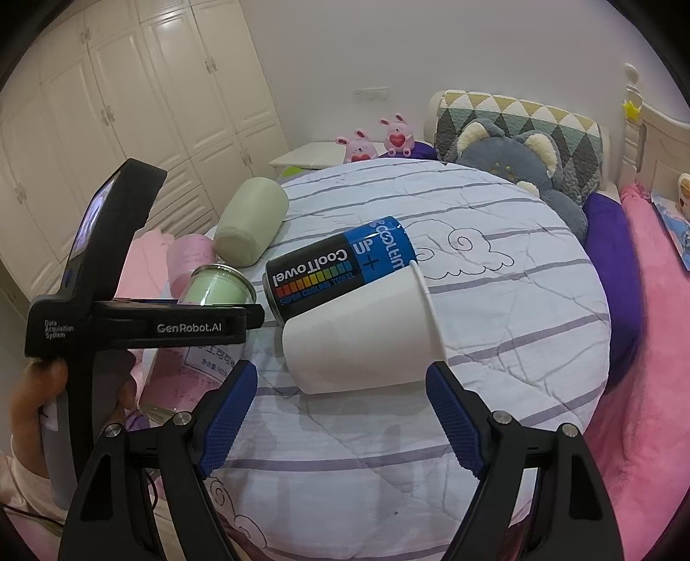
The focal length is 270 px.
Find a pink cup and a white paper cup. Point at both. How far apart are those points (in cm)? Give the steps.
Pink cup: pixel (190, 252), depth ≈ 26.1 cm
White paper cup: pixel (377, 335), depth ≈ 13.2 cm
Gap across the image ≈ 19.7 cm
Depth gap = 26.1 − 13.2 = 12.9 cm
Straight-line distance = √(gap across the image² + depth gap²) = √(19.7² + 12.9²) = 23.5 cm
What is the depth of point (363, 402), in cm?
16.4
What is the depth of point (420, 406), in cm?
15.2
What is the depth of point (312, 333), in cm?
14.7
